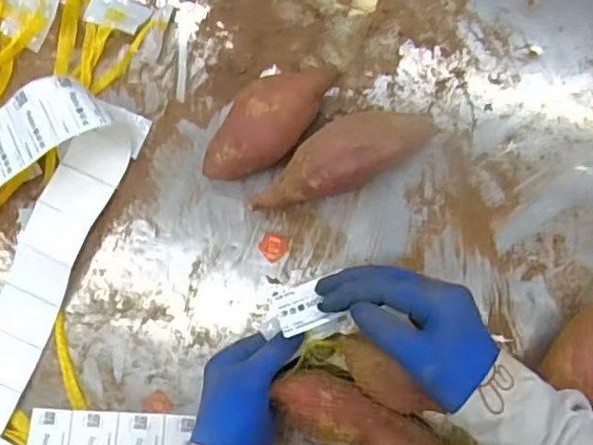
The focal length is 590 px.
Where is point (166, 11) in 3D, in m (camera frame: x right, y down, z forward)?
(-0.124, -0.200, 0.558)

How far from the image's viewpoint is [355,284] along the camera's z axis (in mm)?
412

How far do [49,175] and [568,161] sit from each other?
0.475 metres

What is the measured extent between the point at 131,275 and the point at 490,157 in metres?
0.344

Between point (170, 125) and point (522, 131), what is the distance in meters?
0.327

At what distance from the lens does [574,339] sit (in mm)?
457

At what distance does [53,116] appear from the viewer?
496 millimetres

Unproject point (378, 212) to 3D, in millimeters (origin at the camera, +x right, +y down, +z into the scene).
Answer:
(74, -9, 529)

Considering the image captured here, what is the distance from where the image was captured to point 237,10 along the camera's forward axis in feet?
1.837

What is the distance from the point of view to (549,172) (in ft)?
1.697

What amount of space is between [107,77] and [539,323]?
454 mm

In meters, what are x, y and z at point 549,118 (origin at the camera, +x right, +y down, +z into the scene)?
(0.228, -0.093, 0.522)

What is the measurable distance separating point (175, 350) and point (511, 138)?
14.05 inches

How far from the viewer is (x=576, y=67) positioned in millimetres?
522

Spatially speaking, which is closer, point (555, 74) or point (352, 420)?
point (352, 420)

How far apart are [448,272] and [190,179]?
251 mm

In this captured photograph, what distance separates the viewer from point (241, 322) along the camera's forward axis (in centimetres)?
53.2

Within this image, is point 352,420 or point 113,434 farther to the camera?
point 113,434

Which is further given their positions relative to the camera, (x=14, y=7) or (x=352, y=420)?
(x=14, y=7)

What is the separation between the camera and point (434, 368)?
0.376 meters

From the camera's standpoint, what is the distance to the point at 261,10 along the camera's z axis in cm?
55.8
